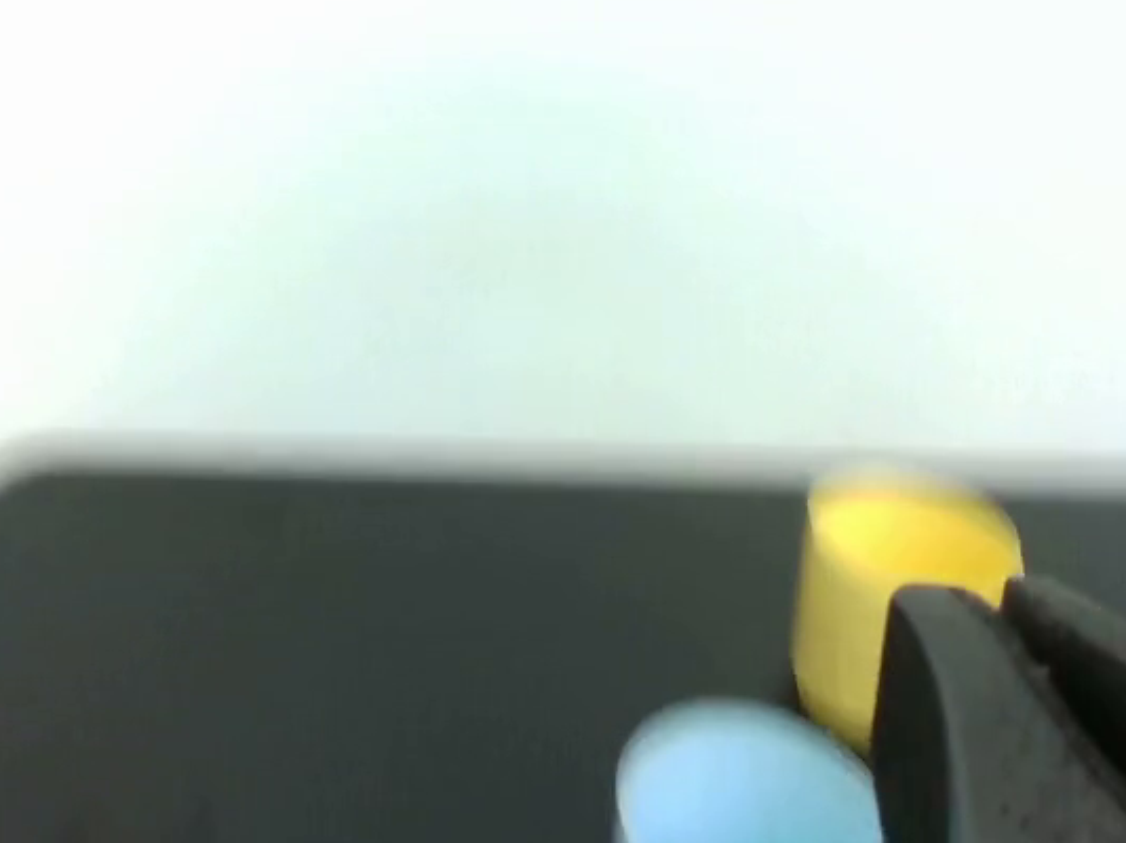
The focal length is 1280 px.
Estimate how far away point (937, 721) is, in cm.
9.5
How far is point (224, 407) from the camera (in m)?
0.649
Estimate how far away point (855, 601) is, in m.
0.492
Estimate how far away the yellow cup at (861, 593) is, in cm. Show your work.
Actual span ≈ 9.9 cm
Edges: (793, 669), (957, 487)
Span in pixels = √((957 − 793)² + (669 − 487)²) = 245 px
Distance from the camera = focal length × actual span / span in pixels = 1280 × 9.9 / 245 = 51.7 cm
